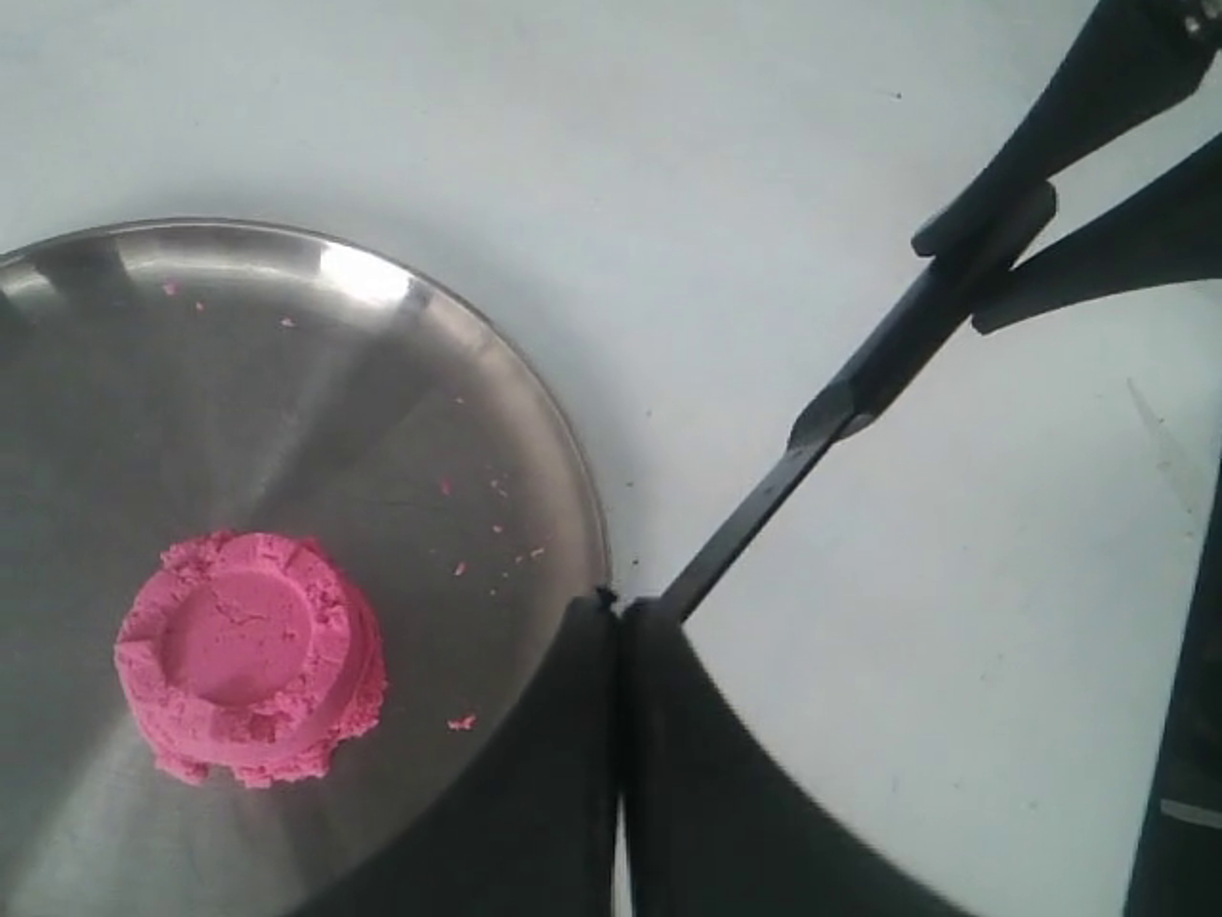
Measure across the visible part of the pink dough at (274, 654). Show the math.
True size ≈ 7.5 cm
Edges: (123, 683), (380, 634)
Apparent size = √((380 − 123)² + (683 − 634)²) = 262 px
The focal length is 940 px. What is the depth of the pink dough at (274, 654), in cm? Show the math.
Depth = focal length × true size ÷ apparent size = 940 × 7.5 ÷ 262 = 26.9 cm
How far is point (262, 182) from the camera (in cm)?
38.5
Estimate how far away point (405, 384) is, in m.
0.35
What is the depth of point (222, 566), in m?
0.28
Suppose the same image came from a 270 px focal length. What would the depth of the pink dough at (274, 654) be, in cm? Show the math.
Depth = focal length × true size ÷ apparent size = 270 × 7.5 ÷ 262 = 7.7 cm
